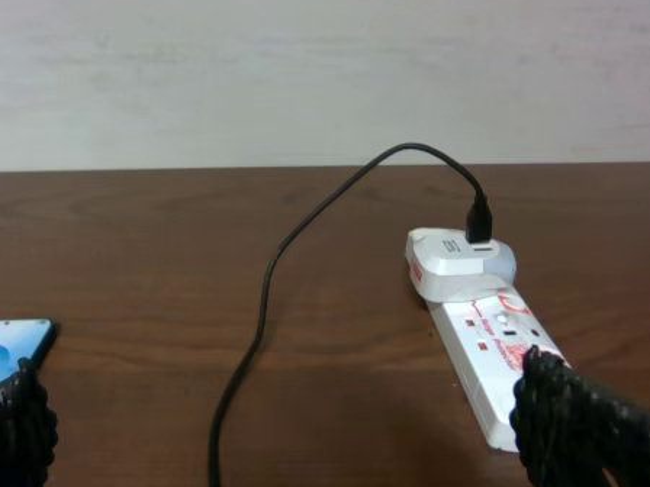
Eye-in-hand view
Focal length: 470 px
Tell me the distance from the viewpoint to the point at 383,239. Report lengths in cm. about 47.1 centimeters
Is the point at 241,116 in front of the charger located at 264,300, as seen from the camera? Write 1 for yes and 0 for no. 0
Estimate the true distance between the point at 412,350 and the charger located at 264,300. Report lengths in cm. about 11.2 centimeters
